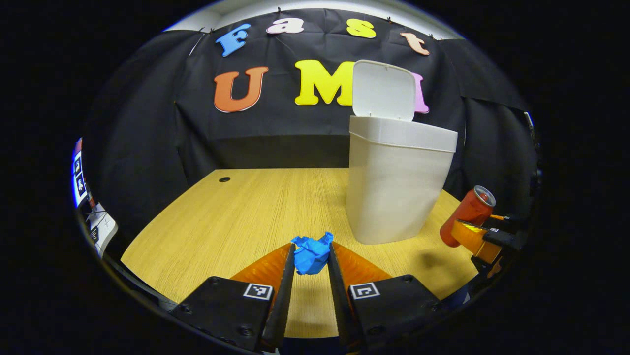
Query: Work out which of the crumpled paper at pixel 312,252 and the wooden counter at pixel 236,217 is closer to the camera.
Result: crumpled paper
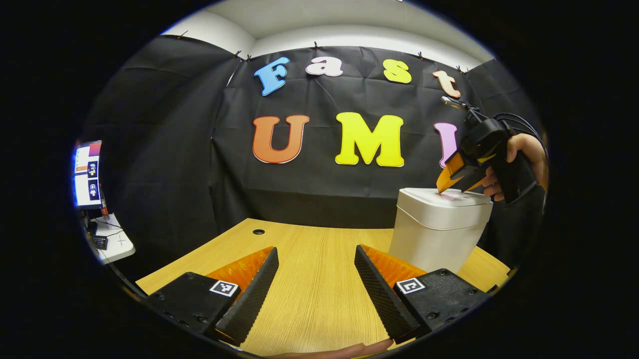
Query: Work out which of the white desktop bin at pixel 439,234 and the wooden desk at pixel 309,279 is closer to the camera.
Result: white desktop bin
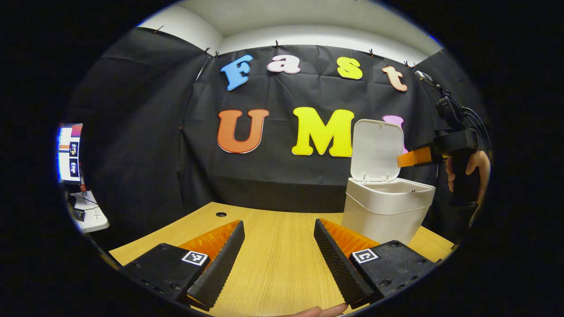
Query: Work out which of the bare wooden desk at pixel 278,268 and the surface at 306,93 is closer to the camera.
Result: bare wooden desk at pixel 278,268
